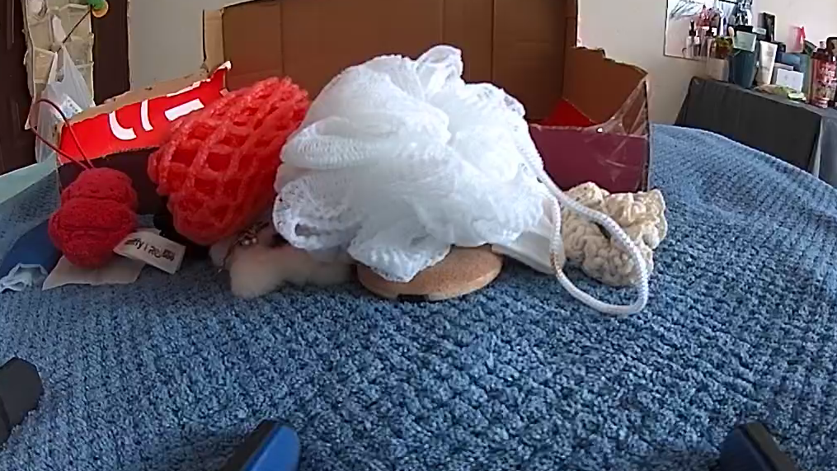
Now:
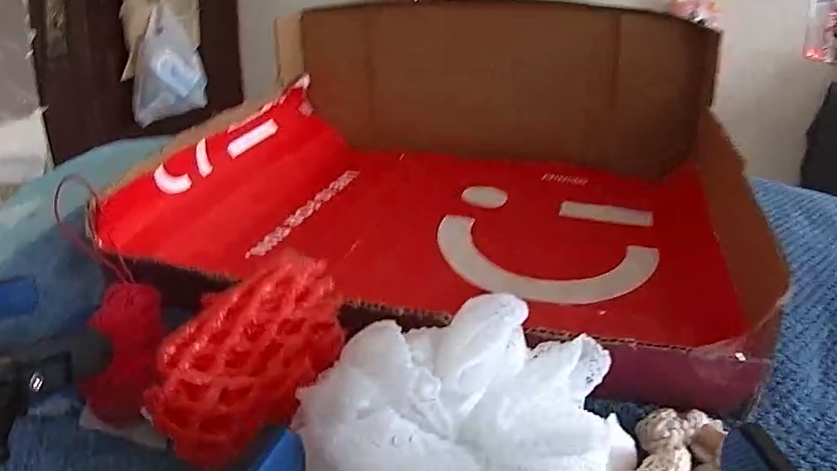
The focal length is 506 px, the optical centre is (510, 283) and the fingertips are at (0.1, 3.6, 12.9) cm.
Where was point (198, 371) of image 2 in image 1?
[200, 139]
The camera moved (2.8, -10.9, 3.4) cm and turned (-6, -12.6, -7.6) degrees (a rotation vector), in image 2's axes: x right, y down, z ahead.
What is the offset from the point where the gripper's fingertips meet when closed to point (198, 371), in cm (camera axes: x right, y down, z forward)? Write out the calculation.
Match in image 1: (200, 139)
Lens distortion: too large to triangulate
Estimated depth ~ 13.8 cm
Right of the camera ~ -10.0 cm
Down from the camera ~ 2.8 cm
From the fingertips = (right, down, depth) - fingertips = (-10.0, 2.8, 13.8) - (0.1, 3.6, 12.9) = (-10.1, -0.8, 0.9) cm
Between the fingers? no
